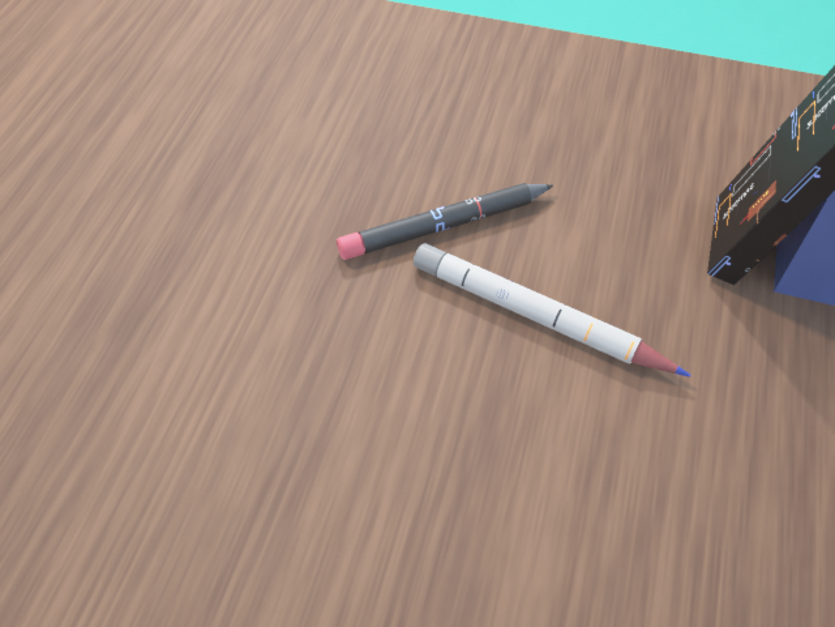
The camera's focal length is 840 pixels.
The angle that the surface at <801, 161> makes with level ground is 75°.
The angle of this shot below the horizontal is 55°.
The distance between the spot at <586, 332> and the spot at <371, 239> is 11.0 cm.
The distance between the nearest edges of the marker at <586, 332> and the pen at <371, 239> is 0.9 cm.
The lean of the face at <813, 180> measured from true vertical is 0°.
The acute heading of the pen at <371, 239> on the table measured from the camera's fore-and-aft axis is 68°.
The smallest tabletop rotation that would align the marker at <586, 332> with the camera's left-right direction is 30°.
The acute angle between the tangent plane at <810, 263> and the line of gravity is 0°.
